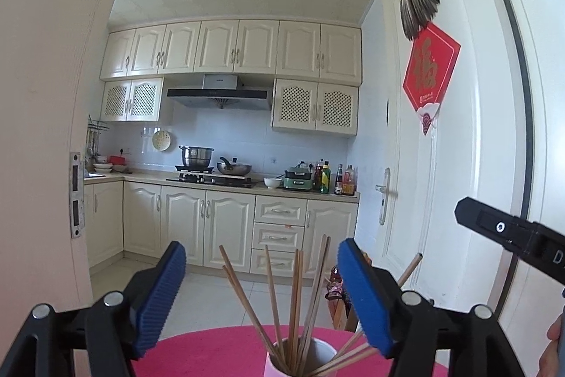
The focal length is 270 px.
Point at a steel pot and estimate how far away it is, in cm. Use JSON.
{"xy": [196, 158], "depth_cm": 237.9}
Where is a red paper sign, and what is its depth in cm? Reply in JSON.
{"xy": [434, 51], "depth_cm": 64.1}
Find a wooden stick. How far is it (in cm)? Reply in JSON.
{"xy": [300, 361], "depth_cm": 25.5}
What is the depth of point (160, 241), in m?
2.22
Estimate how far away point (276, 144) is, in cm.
253.4
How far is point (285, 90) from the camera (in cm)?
227.6
